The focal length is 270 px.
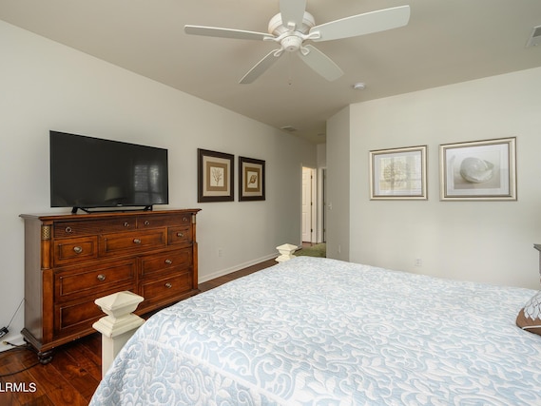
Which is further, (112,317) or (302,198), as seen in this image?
(302,198)

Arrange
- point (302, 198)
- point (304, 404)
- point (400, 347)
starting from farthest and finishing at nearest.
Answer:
point (302, 198)
point (400, 347)
point (304, 404)

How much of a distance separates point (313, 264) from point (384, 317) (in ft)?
2.92

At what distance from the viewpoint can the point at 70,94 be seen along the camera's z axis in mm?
2448

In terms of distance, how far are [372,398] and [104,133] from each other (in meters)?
3.05

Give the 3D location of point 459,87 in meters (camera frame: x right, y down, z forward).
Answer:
(2.28, -1.40, 3.28)

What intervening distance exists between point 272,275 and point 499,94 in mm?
3377

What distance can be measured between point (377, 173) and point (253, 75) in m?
2.40

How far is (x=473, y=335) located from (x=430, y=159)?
9.75 ft

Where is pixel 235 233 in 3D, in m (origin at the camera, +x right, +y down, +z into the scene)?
(-0.58, 0.50, 4.37)

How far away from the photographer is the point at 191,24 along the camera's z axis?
6.98ft

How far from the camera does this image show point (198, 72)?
293 centimetres

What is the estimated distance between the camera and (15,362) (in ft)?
6.26

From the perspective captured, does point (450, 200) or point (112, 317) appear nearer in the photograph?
point (112, 317)

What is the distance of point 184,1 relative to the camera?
6.11ft

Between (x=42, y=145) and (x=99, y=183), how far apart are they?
1.88 feet

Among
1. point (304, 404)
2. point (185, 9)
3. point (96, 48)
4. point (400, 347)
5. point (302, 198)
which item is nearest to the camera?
point (304, 404)

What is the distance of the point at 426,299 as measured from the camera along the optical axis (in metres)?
1.38

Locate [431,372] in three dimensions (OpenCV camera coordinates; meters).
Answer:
(0.47, 0.50, 0.80)

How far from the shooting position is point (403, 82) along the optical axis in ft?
10.6

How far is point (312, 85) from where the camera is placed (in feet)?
10.6

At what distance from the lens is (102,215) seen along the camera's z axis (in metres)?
2.17
